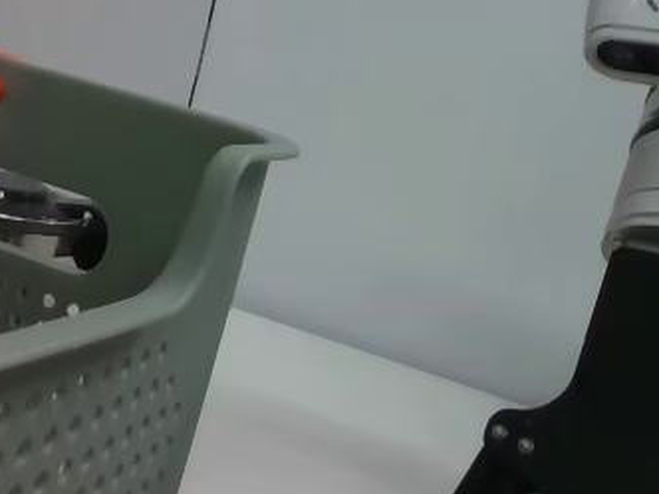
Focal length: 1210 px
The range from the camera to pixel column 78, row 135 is 39.4cm.
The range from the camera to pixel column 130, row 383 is 29.2cm.
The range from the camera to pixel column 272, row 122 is 92.0cm.
